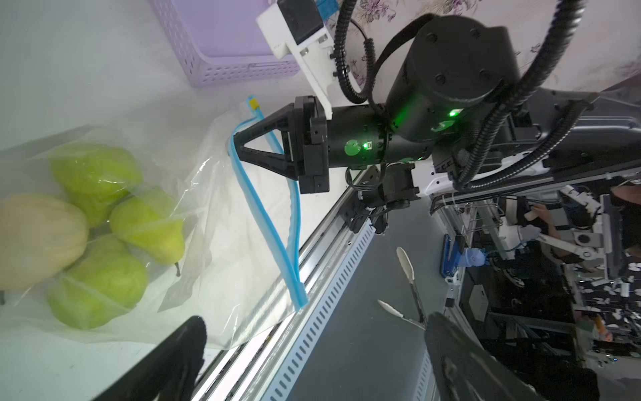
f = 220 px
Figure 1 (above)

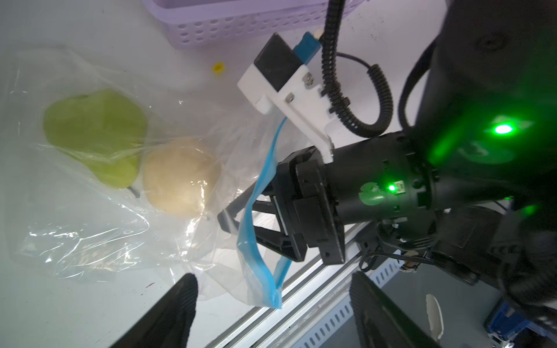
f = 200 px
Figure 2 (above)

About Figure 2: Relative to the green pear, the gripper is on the right.
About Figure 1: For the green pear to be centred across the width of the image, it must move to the right.
